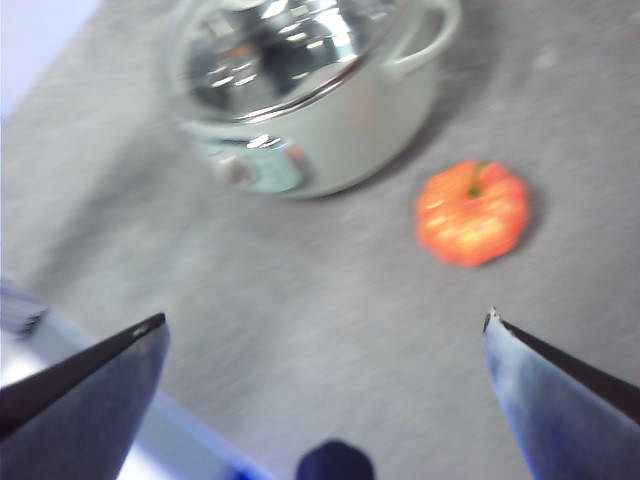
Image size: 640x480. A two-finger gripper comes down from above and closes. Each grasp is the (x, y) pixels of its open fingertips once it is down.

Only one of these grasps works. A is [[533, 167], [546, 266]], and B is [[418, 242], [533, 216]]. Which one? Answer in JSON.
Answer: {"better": "B", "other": "slips"}

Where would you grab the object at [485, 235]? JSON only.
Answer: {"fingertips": [[415, 228], [530, 210]]}

